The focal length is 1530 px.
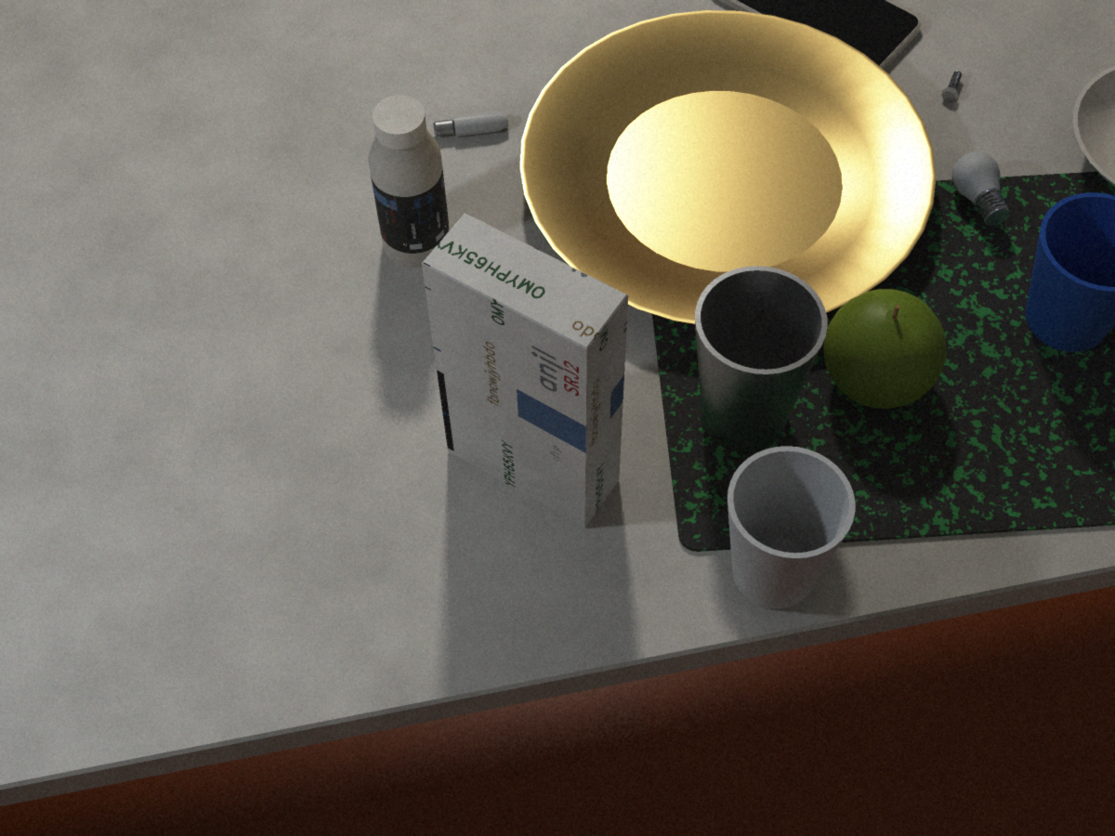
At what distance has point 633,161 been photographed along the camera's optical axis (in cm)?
100.5

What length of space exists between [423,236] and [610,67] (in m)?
0.192

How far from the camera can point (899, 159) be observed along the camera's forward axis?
987mm

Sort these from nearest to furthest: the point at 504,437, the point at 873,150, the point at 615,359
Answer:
the point at 615,359, the point at 504,437, the point at 873,150

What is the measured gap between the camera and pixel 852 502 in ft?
2.566

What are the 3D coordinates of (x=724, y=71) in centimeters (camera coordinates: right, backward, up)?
(11.3, -104.0, 23.5)

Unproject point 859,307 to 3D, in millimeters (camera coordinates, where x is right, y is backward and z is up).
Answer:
(172, -874, 63)

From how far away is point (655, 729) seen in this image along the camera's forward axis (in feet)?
5.079

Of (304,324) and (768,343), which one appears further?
(304,324)

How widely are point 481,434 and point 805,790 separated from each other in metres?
0.804

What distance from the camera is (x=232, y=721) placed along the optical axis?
814 millimetres

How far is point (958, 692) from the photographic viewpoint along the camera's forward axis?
1566 mm

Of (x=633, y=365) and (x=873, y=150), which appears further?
(x=873, y=150)

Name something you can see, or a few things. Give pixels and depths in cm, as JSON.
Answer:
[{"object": "plug", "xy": [472, 124], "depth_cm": 101.6}, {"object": "bulb", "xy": [981, 186], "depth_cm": 96.6}]

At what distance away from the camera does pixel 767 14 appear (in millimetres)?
1072

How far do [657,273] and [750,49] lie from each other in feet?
0.648

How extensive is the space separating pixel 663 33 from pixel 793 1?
0.105m

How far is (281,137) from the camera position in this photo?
40.46 inches
